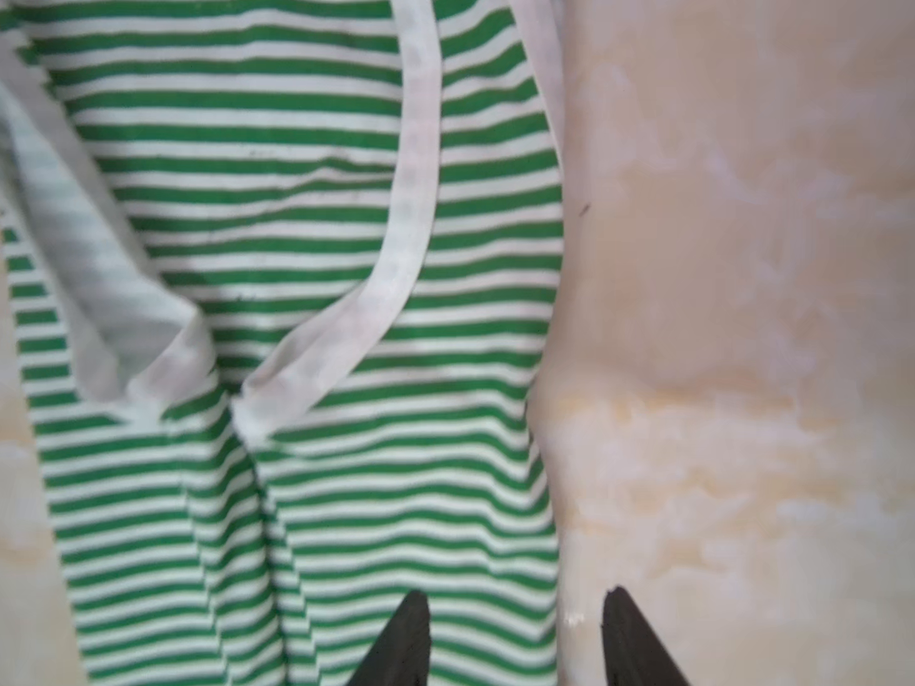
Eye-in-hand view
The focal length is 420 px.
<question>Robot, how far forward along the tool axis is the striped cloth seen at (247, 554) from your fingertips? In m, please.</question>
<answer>~0.049 metres</answer>
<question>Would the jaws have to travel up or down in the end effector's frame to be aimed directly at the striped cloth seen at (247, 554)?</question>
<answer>down</answer>
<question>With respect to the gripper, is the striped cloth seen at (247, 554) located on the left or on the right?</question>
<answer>left</answer>
